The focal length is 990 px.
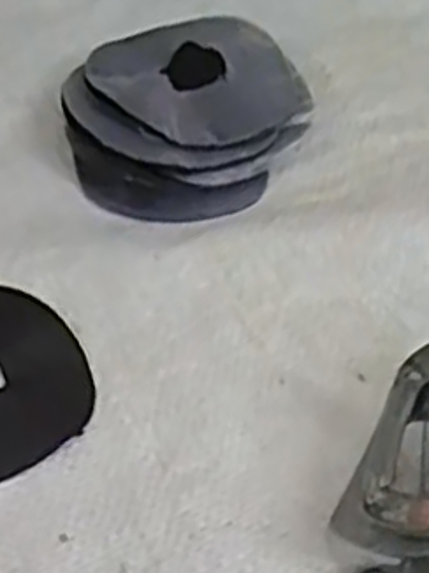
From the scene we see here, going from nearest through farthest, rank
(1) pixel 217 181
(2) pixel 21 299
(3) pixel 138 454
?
1. (3) pixel 138 454
2. (2) pixel 21 299
3. (1) pixel 217 181

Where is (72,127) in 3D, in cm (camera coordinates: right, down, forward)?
(-5.7, -6.4, 41.4)

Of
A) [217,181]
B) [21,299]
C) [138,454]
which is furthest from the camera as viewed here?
[217,181]

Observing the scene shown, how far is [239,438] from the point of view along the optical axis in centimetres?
33.1

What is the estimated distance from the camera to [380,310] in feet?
1.201

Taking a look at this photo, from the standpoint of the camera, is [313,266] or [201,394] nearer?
[201,394]

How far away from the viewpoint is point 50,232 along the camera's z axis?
38.2 cm

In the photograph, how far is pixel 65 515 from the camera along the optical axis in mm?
307

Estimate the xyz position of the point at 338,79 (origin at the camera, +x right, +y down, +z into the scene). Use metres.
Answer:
(0.055, -0.091, 0.453)

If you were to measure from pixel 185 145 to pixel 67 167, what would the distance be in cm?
5.3

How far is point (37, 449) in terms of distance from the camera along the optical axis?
1.050 feet

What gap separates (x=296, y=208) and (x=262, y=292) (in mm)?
45

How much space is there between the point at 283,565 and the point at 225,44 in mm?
227

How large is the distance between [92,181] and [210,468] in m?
0.138

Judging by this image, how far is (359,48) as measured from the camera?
470 millimetres

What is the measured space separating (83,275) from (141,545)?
11.1 cm

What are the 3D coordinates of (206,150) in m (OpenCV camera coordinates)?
(-0.003, -0.052, 0.391)

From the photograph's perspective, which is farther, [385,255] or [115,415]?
[385,255]

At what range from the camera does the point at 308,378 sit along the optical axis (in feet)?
1.148

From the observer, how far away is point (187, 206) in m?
0.394

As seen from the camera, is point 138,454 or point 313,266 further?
point 313,266

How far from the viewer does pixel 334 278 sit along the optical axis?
0.374 metres

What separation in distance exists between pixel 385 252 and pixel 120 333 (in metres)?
0.106
